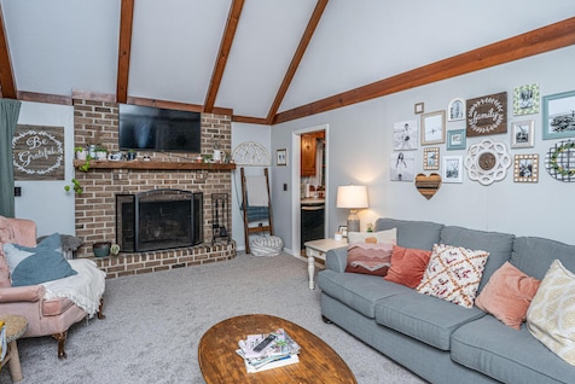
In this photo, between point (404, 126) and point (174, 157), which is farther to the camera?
point (174, 157)

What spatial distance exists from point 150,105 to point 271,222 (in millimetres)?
2671

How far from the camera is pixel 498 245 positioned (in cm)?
240

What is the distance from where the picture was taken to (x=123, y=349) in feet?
9.36

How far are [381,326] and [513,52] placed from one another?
235 cm

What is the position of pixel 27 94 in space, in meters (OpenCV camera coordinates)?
(-3.23, -1.24, 4.56)

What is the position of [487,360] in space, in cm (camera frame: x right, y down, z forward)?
(106, 89, 176)

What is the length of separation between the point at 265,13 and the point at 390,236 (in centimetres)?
307

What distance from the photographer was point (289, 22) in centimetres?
431

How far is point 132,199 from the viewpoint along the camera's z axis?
16.8ft

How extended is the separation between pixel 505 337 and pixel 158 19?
441cm

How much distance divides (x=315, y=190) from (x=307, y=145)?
34.9 inches

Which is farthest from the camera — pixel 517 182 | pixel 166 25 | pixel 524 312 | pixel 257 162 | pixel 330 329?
pixel 257 162

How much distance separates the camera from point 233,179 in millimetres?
5905

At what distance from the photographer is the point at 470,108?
2761 mm

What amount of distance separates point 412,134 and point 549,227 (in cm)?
147

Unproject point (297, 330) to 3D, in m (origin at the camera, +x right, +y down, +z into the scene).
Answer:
(0.08, 0.85, 2.19)

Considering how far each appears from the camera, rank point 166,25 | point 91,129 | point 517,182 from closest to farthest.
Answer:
point 517,182 → point 166,25 → point 91,129

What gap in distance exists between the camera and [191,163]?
526cm

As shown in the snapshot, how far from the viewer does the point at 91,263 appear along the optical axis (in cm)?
360

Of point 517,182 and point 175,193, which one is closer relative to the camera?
point 517,182

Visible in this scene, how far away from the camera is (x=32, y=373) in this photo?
2.60 metres

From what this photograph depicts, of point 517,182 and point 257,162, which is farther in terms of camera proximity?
point 257,162
